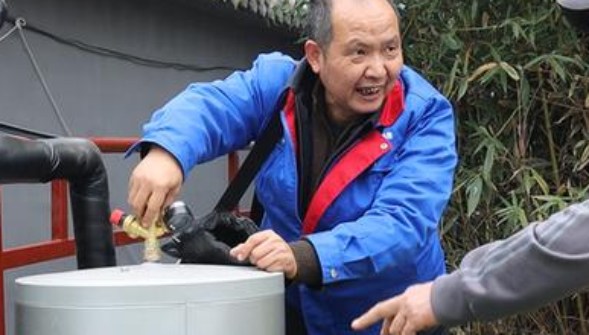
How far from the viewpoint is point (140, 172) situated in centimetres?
237

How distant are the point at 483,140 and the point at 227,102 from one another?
73.3 inches

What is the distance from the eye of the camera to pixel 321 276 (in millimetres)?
2383

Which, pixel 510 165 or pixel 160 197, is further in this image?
pixel 510 165

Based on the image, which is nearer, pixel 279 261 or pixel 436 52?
pixel 279 261

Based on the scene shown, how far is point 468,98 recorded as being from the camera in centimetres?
453

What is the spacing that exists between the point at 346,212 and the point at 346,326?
0.35m

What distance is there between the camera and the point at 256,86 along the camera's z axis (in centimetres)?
282

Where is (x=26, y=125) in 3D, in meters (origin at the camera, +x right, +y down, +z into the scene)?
(-1.32, -0.21, 5.24)

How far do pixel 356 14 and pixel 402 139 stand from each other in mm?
350

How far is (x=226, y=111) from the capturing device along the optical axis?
107 inches

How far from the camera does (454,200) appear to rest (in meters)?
4.53

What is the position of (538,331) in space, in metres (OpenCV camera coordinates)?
(1.07, 0.72, 4.51)

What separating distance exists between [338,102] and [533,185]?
182 centimetres

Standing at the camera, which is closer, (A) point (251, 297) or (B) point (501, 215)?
(A) point (251, 297)

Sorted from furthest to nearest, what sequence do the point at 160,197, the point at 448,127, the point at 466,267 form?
the point at 448,127
the point at 160,197
the point at 466,267

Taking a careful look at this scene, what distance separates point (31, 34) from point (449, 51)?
210 cm

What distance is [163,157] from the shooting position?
7.98ft

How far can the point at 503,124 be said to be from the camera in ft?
14.6

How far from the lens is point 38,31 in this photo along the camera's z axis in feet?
17.2

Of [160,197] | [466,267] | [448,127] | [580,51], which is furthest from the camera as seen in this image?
[580,51]

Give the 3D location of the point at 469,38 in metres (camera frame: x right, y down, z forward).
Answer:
(0.75, -0.55, 4.38)

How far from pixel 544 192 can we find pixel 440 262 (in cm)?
147
